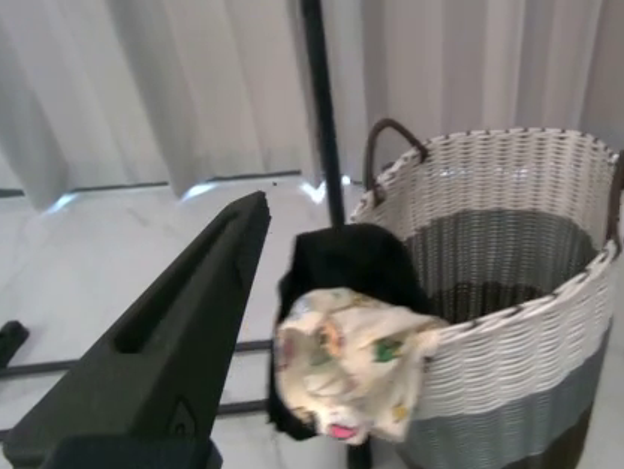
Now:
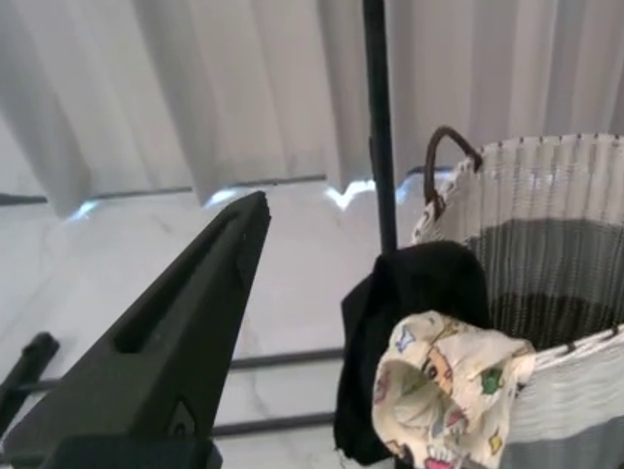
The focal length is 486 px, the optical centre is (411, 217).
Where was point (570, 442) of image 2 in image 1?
[492, 417]
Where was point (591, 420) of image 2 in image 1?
[509, 395]
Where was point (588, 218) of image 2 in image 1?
[539, 209]
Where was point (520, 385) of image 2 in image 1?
[427, 359]
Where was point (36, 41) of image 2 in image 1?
[12, 36]
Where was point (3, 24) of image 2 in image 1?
out of view
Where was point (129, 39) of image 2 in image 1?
[104, 35]
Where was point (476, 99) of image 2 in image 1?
[448, 96]
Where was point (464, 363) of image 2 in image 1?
[358, 332]
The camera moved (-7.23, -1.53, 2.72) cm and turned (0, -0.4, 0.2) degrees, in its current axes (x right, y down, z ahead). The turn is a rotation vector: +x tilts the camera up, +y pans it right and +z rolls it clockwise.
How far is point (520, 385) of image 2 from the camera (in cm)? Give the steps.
In image 1: (427, 359)
Lens distortion: small
With the camera's turn undone = (427, 359) rotated by (0, 0.4, -0.2) degrees = (431, 359)
Parallax in x = 431 - 520 = -89 px
Pixels from centre = 431 - 411 = 20 px
Depth = (focal length · move right - pixels from centre · move ahead) / parallax = (486 · (-7.23) - 20 · 2.72) / (-89) = (-3513.78 - 54.4) / (-89) = -3568.18 / (-89) = 40.1 cm
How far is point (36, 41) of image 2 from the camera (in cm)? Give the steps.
In image 1: (12, 36)
Lens distortion: too large to triangulate
Depth by eye ≈ 121.8 cm
